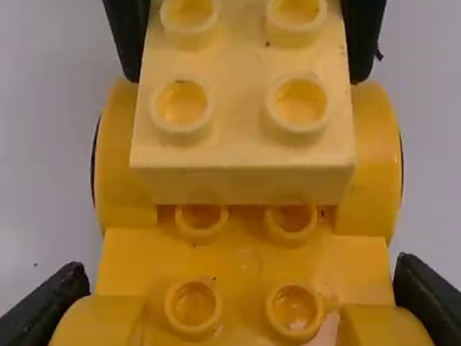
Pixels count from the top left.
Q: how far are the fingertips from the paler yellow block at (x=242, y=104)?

40mm

